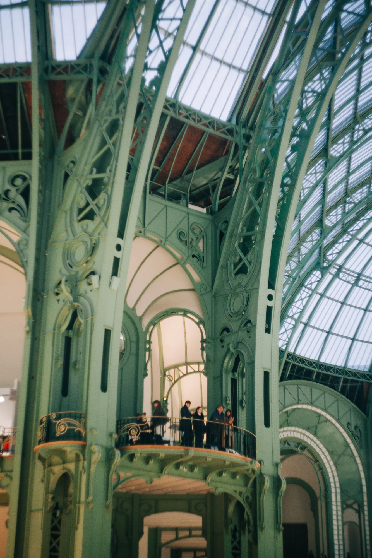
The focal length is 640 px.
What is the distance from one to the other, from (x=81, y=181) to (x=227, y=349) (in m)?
8.70

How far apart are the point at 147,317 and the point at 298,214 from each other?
10008mm

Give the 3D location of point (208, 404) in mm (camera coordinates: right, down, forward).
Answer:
(917, 5050, 25562)

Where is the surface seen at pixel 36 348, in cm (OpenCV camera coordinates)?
(-512, 239, 2192)

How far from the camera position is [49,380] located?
68.6ft

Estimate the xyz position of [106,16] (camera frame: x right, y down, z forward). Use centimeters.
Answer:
(-276, -913, 2219)

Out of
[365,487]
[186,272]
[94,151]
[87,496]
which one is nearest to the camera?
[87,496]

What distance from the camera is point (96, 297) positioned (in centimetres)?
2059

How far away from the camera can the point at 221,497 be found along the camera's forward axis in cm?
2423

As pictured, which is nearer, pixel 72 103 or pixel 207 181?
pixel 72 103

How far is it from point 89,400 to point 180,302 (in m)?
9.32

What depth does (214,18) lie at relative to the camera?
949 inches

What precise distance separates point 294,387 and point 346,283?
772 cm

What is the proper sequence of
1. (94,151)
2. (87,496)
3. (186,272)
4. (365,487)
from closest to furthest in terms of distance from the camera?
(87,496) < (94,151) < (186,272) < (365,487)

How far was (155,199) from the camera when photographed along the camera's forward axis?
26.3 m

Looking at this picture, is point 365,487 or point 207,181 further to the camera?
point 365,487

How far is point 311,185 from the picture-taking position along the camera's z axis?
33.5 m

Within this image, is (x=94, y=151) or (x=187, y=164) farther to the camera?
(x=187, y=164)

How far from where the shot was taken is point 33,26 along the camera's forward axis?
70.7 ft

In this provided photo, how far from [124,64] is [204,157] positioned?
693 cm

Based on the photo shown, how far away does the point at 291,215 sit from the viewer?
80.8 ft

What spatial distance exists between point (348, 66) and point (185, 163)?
27.8 feet

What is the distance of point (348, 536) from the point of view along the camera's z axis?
4134 cm
